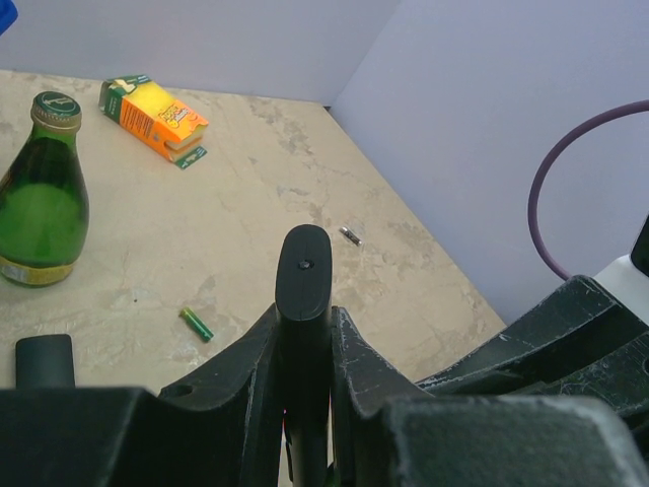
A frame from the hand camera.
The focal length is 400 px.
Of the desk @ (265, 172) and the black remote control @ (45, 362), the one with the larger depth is the desk.
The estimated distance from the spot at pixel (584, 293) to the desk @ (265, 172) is 55.8 centimetres.
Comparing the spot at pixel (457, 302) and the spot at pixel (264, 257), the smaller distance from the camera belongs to the spot at pixel (264, 257).
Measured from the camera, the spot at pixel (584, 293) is 17.2 centimetres away.
